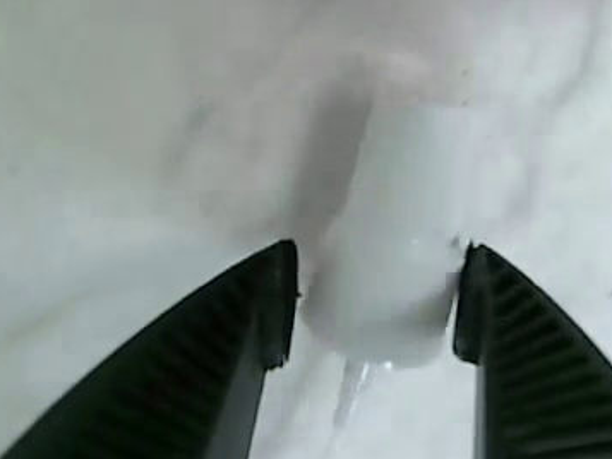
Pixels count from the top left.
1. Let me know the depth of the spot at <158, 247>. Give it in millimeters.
about 140 millimeters
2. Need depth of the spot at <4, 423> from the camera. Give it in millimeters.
about 153 millimeters
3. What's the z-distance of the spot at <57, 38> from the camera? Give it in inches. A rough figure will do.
about 5 inches
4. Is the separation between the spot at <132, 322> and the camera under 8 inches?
yes
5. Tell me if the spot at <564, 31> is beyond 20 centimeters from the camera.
no
